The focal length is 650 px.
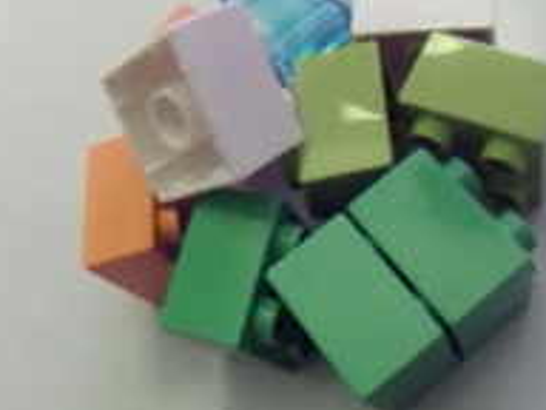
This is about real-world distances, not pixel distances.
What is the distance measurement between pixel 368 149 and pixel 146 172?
0.047 metres

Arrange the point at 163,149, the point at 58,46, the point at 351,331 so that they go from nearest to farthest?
the point at 351,331 → the point at 163,149 → the point at 58,46

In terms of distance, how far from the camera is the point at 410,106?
128mm

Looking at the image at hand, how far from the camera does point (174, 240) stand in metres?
0.142

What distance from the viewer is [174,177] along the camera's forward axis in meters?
0.138

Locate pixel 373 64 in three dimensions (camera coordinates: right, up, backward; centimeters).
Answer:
(2.1, 3.0, -13.5)

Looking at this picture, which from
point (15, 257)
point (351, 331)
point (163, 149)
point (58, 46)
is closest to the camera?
point (351, 331)

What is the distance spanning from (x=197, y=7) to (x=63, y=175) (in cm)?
6.8

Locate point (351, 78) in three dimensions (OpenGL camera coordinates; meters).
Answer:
(0.016, 0.027, -0.135)

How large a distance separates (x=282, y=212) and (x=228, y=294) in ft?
0.065

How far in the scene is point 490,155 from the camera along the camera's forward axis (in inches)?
4.78

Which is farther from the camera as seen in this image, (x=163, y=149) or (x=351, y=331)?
(x=163, y=149)

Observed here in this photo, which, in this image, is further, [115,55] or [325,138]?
[115,55]

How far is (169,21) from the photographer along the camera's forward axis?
161 millimetres

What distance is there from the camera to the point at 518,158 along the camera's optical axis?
121 mm

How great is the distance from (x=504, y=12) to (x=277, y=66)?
0.068 m

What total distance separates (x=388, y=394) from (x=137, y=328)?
0.078m

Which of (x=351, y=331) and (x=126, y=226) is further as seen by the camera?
(x=126, y=226)

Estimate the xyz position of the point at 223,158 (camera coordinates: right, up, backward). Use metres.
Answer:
(-0.010, 0.009, -0.121)

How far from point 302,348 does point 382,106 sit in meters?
0.055

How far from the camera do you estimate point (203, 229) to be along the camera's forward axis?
133 millimetres

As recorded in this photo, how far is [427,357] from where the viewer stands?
0.112 m

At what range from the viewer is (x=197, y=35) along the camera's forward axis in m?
0.117
